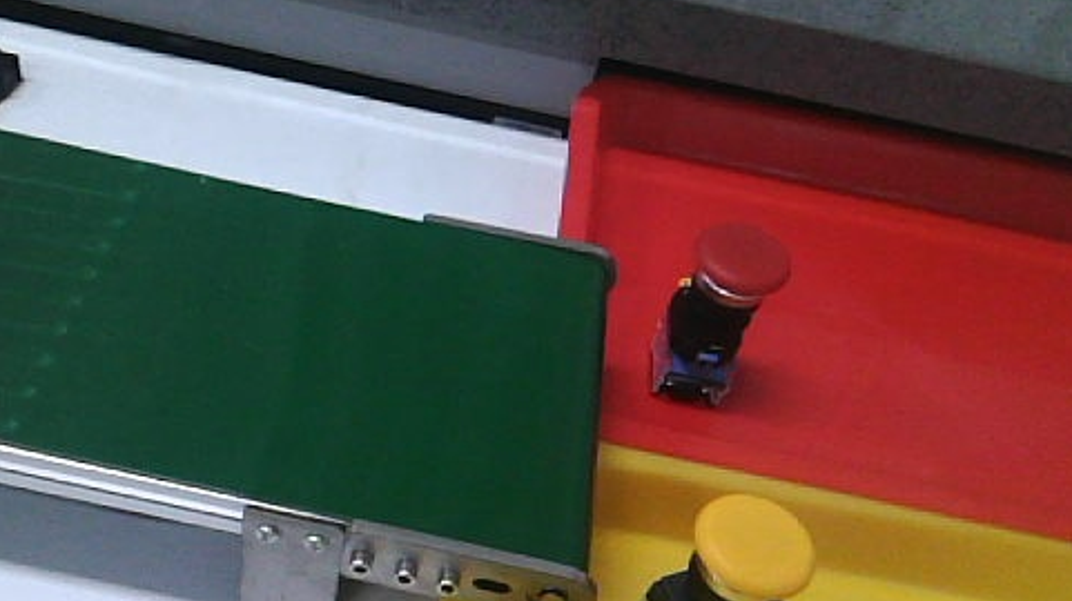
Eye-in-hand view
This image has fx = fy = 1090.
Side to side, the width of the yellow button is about 0.036 meters.
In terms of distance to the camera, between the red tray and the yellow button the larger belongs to the red tray.
